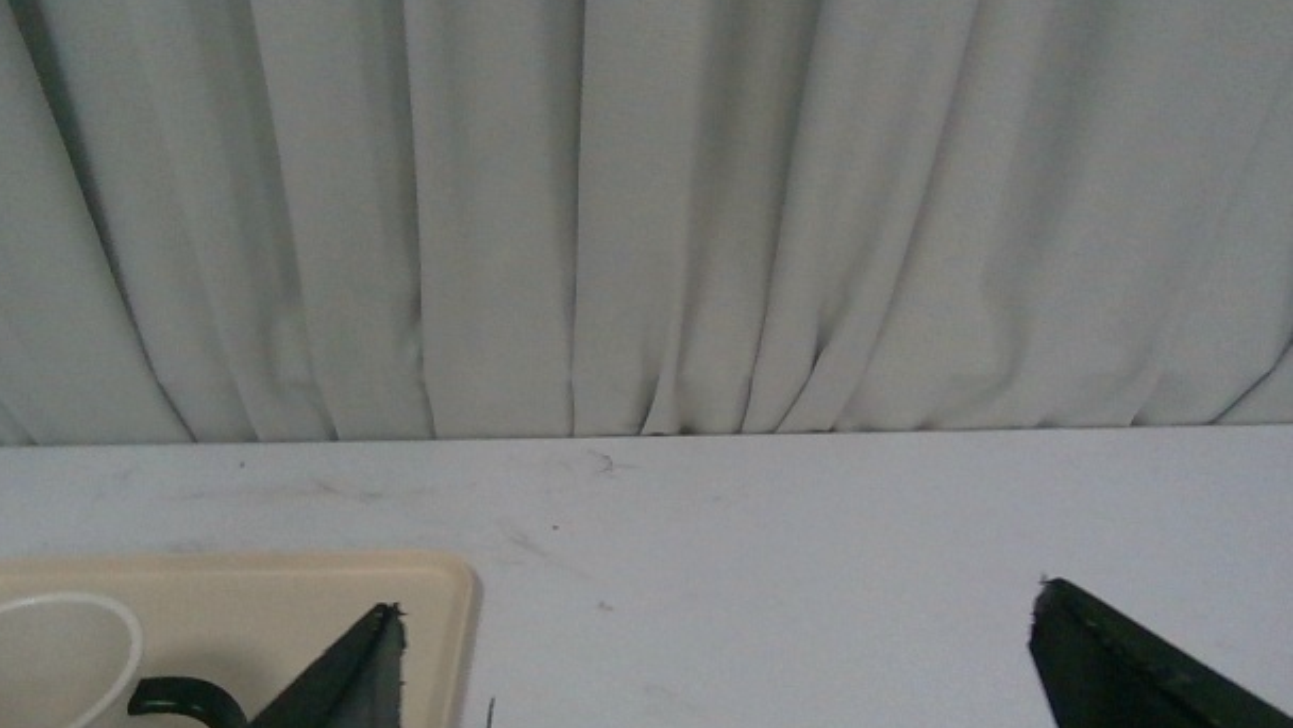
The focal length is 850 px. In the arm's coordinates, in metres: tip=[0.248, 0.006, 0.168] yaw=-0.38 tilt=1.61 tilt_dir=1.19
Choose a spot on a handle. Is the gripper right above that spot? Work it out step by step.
Handle: at (194, 697)
Spot straight below the gripper: below the image
Gap right in the image ≈ -0.171 m
Gap up in the image ≈ 0.158 m
Image right, in the arm's axes = (cos(yaw), sin(yaw)) = (cos(-0.38), sin(-0.38)) = (0.929, -0.371)
Image up, in the arm's axes = (-sin(yaw), cos(yaw)) = (0.371, 0.929)
Move = gap right × image right + gap up × image up = -0.171 × (0.929, -0.371) + 0.158 × (0.371, 0.929) = (-0.100, 0.210) m
Goal = tip + move = (0.248, 0.006) + (-0.100, 0.210) = (0.148, 0.216) m
Length of the move = √((-0.100)² + 0.210²) = 0.233 m
Lined up (within 0.02 m)? 0.233 ≥ 0.02, so no
